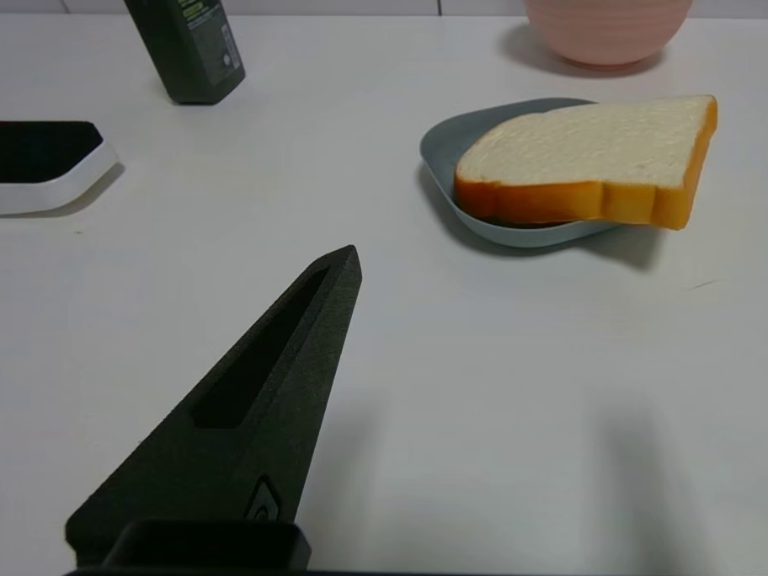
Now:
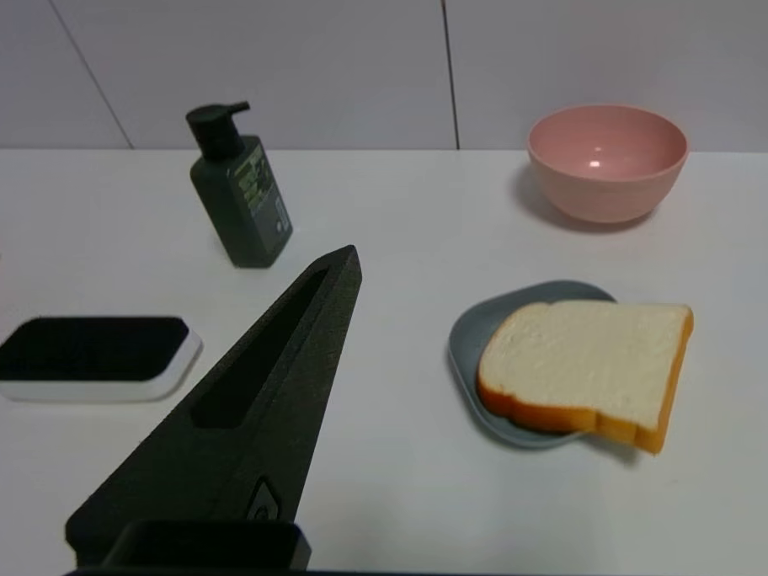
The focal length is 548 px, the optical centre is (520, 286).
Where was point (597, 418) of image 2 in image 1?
[604, 191]
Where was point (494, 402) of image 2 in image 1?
[475, 196]
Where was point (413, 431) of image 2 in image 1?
[375, 241]
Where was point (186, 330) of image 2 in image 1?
[99, 138]
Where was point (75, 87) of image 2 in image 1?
out of view
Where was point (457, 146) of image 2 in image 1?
[440, 13]
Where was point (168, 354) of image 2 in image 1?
[74, 159]
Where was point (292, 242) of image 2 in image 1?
[244, 89]
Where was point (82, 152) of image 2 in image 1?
[10, 15]
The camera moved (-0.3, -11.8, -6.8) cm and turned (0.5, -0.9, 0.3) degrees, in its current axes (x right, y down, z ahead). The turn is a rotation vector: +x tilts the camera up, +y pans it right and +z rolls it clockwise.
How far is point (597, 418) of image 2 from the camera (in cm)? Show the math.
Same point in image 1: (604, 191)
Lens distortion: small
Corrected for the turn = (604, 191) rotated by (-0.5, 0.9, -0.3) degrees = (612, 195)
Disparity in y = 195 - 418 = -223 px
Pixels from centre = 195 - 286 = -91 px
Depth = (focal length × move down - pixels from centre × move ahead) / disparity = (548 × (-11.8) - (-91) × (-6.8)) / (-223) = (-6466.4 - 618.8) / (-223) = -7085.2 / (-223) = 31.8 cm
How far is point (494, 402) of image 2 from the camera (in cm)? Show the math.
Same point in image 1: (475, 196)
Lens distortion: small
Corrected for the turn = (475, 196) rotated by (-0.5, 0.9, -0.3) degrees = (483, 201)
Disparity in y = 201 - 402 = -201 px
Pixels from centre = 201 - 286 = -85 px
Depth = (focal length × move down - pixels from centre × move ahead) / disparity = (548 × (-11.8) - (-85) × (-6.8)) / (-201) = (-6466.4 - 578) / (-201) = -7044.4 / (-201) = 35.0 cm
